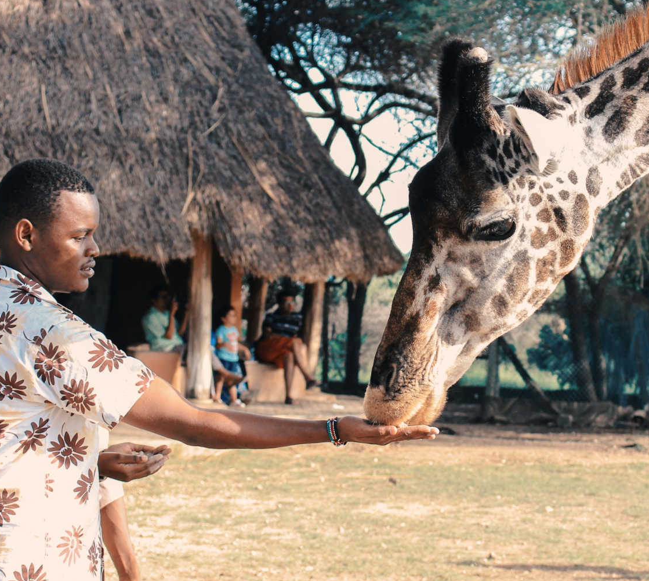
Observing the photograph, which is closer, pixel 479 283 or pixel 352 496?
pixel 479 283

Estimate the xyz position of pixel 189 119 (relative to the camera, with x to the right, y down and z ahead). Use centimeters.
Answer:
(-173, -219, 994)

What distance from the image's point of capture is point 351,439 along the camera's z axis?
1.87 metres

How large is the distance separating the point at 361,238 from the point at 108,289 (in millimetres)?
4163

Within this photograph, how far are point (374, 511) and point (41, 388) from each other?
567 centimetres

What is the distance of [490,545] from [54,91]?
7109 mm

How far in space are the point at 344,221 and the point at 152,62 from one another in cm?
335

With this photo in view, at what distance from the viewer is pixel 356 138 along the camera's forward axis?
1679 centimetres

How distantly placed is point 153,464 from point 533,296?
1240mm

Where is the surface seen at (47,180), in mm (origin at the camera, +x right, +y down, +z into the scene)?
(-643, -256, 1795)

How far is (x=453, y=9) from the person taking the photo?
37.6ft

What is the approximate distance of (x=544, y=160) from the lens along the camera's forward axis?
2.20 m

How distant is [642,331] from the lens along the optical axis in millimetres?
13073

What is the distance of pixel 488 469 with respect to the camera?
9.17 meters

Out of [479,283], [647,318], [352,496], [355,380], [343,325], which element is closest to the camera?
[479,283]

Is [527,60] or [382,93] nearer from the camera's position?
[527,60]

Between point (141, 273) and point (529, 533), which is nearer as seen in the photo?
point (529, 533)

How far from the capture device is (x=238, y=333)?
1081 centimetres

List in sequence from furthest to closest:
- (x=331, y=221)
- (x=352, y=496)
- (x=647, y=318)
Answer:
1. (x=647, y=318)
2. (x=331, y=221)
3. (x=352, y=496)

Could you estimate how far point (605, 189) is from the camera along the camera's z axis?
94.1 inches

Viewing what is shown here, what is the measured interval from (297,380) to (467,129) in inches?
371

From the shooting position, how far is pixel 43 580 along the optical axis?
166 centimetres

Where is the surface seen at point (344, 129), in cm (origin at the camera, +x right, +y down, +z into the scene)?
(42, -346, 1672)
